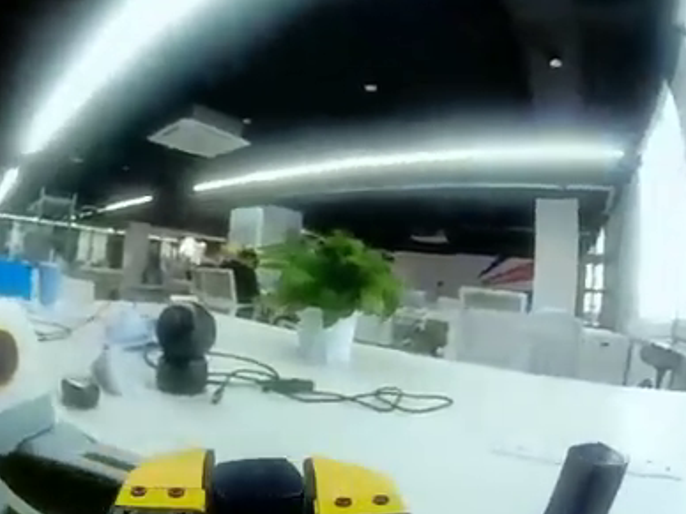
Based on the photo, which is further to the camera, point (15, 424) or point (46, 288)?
point (46, 288)

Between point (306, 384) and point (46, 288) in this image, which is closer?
point (306, 384)

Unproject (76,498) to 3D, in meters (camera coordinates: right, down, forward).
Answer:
(-0.100, 0.096, 0.097)

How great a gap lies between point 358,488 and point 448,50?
3.011 meters

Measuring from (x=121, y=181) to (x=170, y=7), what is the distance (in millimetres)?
3691

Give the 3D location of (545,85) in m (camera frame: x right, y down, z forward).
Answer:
(1.791, -1.455, 2.643)

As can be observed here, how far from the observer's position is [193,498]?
6.6cm

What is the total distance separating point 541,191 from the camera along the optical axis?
4.759m

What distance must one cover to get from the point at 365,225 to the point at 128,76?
3883 millimetres

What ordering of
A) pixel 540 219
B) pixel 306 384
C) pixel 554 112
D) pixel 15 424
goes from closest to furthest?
pixel 15 424
pixel 306 384
pixel 554 112
pixel 540 219

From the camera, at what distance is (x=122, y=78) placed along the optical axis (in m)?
2.742

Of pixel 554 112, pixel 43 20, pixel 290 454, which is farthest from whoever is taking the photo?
pixel 554 112

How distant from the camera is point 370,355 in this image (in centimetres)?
109.8

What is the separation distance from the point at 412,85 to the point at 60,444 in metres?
3.362

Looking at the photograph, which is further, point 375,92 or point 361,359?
point 375,92

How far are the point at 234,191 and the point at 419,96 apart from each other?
2926mm

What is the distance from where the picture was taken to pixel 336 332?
903 mm

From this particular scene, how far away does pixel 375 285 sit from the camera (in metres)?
0.849

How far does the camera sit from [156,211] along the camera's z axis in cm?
485.2

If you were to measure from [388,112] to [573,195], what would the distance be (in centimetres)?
317.8

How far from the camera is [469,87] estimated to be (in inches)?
114.39

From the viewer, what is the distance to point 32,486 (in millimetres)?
90

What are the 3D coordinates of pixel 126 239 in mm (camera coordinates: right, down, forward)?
(-3035, -287, 4685)
